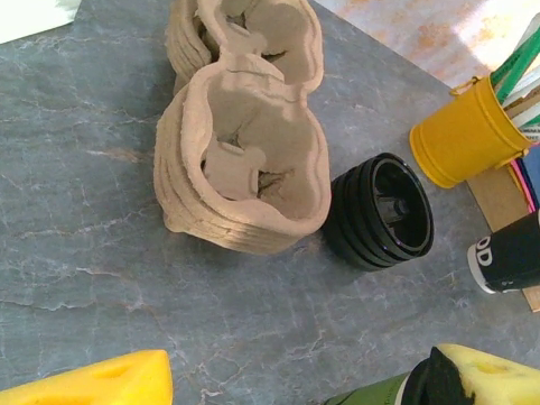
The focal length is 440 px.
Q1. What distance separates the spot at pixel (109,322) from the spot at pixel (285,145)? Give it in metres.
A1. Roughly 0.158 metres.

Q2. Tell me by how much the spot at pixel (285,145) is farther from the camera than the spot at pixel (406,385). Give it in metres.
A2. Roughly 0.088 metres.

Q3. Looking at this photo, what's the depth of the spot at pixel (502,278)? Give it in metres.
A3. Roughly 0.469 metres.

